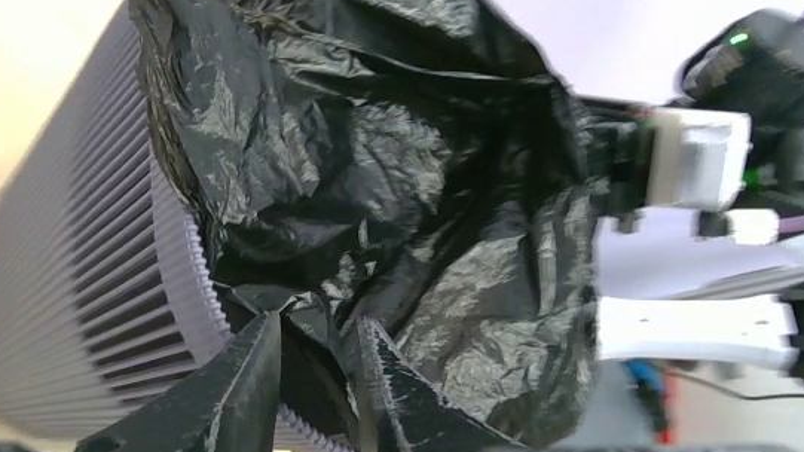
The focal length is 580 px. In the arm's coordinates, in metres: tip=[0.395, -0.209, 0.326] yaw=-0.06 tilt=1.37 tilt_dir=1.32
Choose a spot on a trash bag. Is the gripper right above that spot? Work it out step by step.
Trash bag: at (372, 146)
Where the gripper would land: (295, 331)
Gap right in the image: about 0.035 m
Gap up in the image: about 0.076 m
Image right, in the arm's axes = (cos(yaw), sin(yaw)) = (cos(-0.06), sin(-0.06)) = (0.998, -0.060)
Image up, in the arm's axes = (-sin(yaw), cos(yaw)) = (0.060, 0.998)
Move = gap right * image right + gap up * image up = 0.035 * (0.998, -0.060) + 0.076 * (0.060, 0.998) = (0.039, 0.074) m
Target = tip + move = (0.395, -0.209) + (0.039, 0.074) = (0.434, -0.135) m
Length of the move = sqrt(0.039^2 + 0.074^2) = 0.084 m
Lined up (within 0.02 m)? 0.084 >= 0.02, so no
